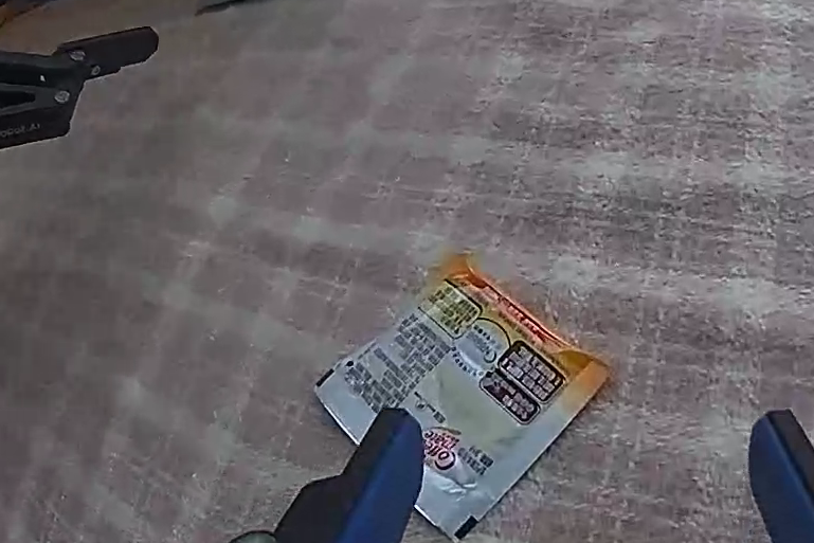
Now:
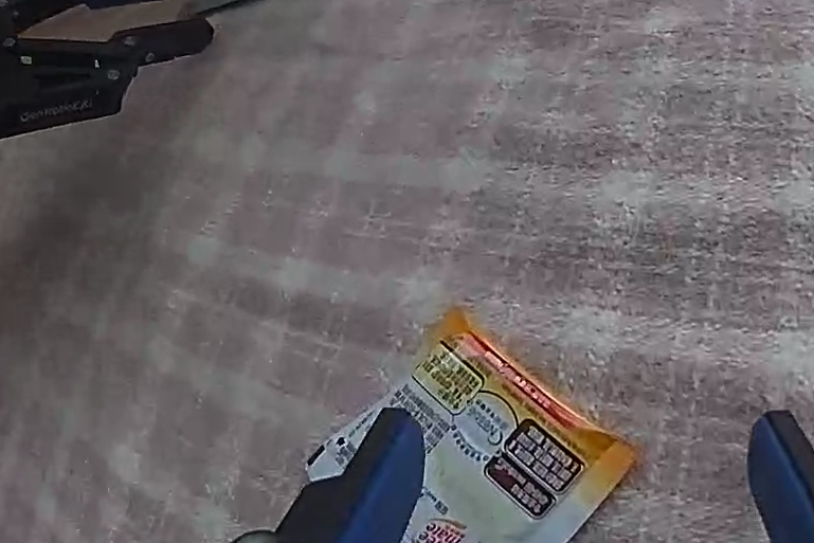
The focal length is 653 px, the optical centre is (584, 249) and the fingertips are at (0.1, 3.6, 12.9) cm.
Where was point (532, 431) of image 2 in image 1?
[522, 350]
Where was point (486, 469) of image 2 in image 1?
[481, 383]
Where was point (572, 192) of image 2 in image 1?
[560, 166]
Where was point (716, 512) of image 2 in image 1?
[677, 421]
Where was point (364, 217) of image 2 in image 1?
[376, 182]
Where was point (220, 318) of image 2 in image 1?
[238, 265]
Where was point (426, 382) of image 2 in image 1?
[430, 312]
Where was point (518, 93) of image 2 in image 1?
[516, 86]
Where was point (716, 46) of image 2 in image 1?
[687, 55]
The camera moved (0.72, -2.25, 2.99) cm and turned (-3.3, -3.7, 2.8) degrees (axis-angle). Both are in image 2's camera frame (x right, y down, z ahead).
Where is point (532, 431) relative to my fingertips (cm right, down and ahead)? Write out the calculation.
In image 1: (522, 350)
Lens distortion: small
Without the rotation = (522, 350) rotated by (3.3, 3.7, -2.8) degrees = (569, 313)
Disparity in y = 313 - 431 = -118 px
Pixels from centre = 313 - 249 = 64 px
Depth = (focal length * move down - pixels from centre * move ahead) / disparity = (653 * (-2.25) - 64 * 2.99) / (-118) = (-1469.25 - 191.36) / (-118) = -1660.61 / (-118) = 14.1 cm
Right of the camera = (x - centre x) * depth / focal length = (532 - 584) * 14.1 / 653 = -1.1 cm
Down from the camera = (y - centre y) * depth / focal length = (431 - 249) * 14.1 / 653 = 3.9 cm
From the fingertips = (right, down, depth) - fingertips = (-1.1, 3.9, 14.1) - (0.1, 3.6, 12.9) = (-1.2, 0.3, 1.2) cm
Would the fingertips close on that exact spot? maybe
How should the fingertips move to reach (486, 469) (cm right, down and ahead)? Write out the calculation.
In image 1: (481, 383)
Lens distortion: small
Without the rotation = (481, 383) rotated by (3.3, 3.7, -2.8) degrees = (530, 347)
Disparity in y = 347 - 469 = -122 px
Pixels from centre = 347 - 249 = 98 px
Depth = (focal length * move down - pixels from centre * move ahead) / disparity = (653 * (-2.25) - 98 * 2.99) / (-122) = (-1469.25 - 293.02) / (-122) = -1762.27 / (-122) = 14.4 cm
Right of the camera ~ -2.3 cm
Down from the camera ~ 5.1 cm
From the fingertips = (right, down, depth) - fingertips = (-2.3, 5.1, 14.4) - (0.1, 3.6, 12.9) = (-2.4, 1.5, 1.5) cm
Would the fingertips close on that exact spot? maybe
